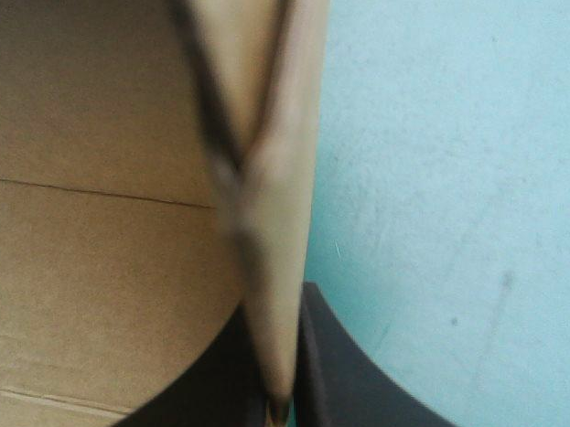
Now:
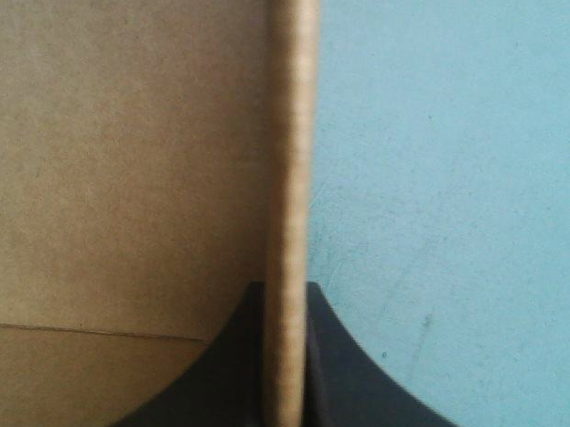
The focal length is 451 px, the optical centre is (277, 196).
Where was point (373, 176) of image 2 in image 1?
[427, 114]
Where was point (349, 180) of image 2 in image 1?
[397, 122]
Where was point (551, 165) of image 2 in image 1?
out of view
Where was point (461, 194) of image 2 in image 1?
[540, 124]
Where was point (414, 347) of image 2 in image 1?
[493, 312]
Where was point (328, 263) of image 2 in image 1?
[378, 219]
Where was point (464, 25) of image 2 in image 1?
out of view
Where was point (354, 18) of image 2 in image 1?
out of view
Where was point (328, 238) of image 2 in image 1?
[378, 190]
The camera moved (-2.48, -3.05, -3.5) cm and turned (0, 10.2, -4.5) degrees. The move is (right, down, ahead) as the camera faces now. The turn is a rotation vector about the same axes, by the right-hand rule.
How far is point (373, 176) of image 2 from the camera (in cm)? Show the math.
In image 1: (427, 114)
Lens distortion: small
With the camera's turn undone = (427, 114) rotated by (0, -10.2, 4.5) degrees = (348, 126)
Parallax in y = 126 - 176 = -50 px
Pixels from centre = 126 - 196 = -70 px
Depth = (focal length * move down - pixels from centre * move ahead) / parallax = (451 * (-3.05) - (-70) * (-3.5)) / (-50) = (-1375.55 - 245) / (-50) = -1620.55 / (-50) = 32.4 cm
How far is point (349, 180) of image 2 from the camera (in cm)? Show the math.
In image 1: (397, 122)
Lens distortion: small
With the camera's turn undone = (397, 122) rotated by (0, -10.2, 4.5) degrees = (319, 131)
Parallax in y = 131 - 180 = -49 px
Pixels from centre = 131 - 196 = -65 px
Depth = (focal length * move down - pixels from centre * move ahead) / parallax = (451 * (-3.05) - (-65) * (-3.5)) / (-49) = (-1375.55 - 227.5) / (-49) = -1603.05 / (-49) = 32.7 cm
